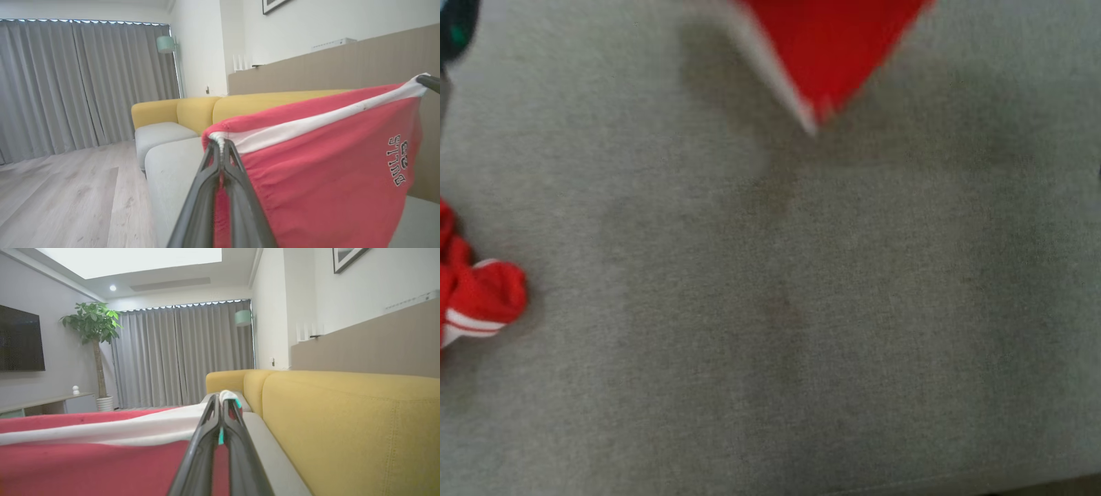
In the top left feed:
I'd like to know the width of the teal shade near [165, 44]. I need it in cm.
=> I'd estimate 28.0 cm.
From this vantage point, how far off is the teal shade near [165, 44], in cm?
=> I'd estimate 260.3 cm.
